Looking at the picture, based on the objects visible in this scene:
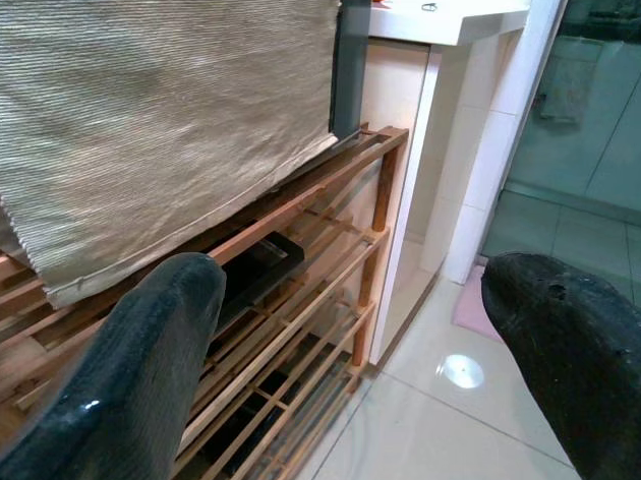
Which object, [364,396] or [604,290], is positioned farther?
[364,396]

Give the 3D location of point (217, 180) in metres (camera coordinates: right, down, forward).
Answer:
(-0.079, -0.046, 0.310)

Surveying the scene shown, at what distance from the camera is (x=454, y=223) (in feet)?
3.513

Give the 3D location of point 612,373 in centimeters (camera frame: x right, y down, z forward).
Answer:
(4.5, 2.1, 6.2)

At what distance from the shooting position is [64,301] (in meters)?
0.242

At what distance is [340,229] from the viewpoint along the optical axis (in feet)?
2.382

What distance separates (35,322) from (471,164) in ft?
3.079

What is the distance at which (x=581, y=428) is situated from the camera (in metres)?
0.071

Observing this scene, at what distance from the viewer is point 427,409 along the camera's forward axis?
885 millimetres

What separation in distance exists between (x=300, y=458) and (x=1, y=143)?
0.773 meters

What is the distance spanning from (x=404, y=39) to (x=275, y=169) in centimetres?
32.5

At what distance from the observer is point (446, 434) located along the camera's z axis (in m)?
0.849

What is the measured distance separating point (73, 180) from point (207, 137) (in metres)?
0.096

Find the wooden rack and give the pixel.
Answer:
(322, 279)

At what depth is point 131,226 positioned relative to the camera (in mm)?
257

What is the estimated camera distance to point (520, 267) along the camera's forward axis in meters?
0.083

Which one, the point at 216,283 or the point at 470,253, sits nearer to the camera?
the point at 216,283

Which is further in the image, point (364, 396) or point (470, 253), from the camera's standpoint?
point (470, 253)
